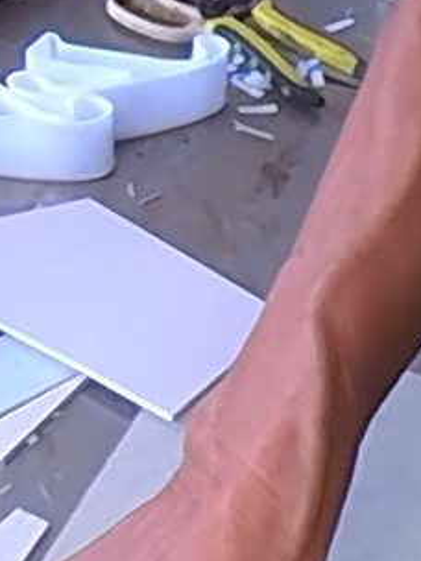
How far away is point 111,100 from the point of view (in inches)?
23.24

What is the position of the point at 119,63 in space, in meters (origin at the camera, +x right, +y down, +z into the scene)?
(-0.054, -0.129, 0.617)

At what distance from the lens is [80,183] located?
595 mm

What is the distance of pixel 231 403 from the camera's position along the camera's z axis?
31.5cm

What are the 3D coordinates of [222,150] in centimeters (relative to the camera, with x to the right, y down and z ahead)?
(0.7, -7.9, 63.6)

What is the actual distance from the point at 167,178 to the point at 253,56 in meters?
0.14

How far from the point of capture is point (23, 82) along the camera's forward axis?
598 mm

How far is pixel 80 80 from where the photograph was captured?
23.77 inches

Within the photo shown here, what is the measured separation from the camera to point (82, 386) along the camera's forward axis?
1.579 feet

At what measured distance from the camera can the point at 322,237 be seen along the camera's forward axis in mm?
322

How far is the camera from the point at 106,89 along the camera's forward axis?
23.60 inches

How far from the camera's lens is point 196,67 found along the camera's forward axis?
627 millimetres

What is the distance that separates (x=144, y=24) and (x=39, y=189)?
19.4cm

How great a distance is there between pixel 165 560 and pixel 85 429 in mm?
179

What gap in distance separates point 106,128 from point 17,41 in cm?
17.4

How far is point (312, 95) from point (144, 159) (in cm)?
12.5

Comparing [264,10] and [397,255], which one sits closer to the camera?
[397,255]

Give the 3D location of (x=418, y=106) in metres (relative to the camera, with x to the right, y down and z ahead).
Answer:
(0.064, -0.054, 0.324)

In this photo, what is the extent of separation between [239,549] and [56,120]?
336mm
